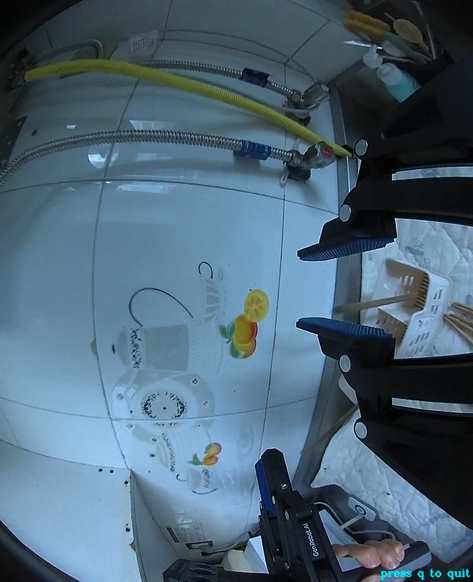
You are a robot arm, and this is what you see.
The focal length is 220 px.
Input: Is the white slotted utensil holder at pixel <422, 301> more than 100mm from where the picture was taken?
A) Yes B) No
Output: A) Yes
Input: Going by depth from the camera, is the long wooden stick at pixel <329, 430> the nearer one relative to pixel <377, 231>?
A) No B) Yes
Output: A) No
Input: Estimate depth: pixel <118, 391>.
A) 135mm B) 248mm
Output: B) 248mm
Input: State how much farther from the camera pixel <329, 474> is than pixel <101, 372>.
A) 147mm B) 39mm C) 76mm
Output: A) 147mm
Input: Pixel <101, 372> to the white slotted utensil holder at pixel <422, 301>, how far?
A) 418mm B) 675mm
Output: A) 418mm
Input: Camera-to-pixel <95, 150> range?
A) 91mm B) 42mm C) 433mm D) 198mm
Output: D) 198mm
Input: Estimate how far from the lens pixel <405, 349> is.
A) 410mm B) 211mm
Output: B) 211mm
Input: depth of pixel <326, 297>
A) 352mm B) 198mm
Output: A) 352mm
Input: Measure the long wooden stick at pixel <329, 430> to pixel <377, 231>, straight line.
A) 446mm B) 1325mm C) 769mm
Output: A) 446mm
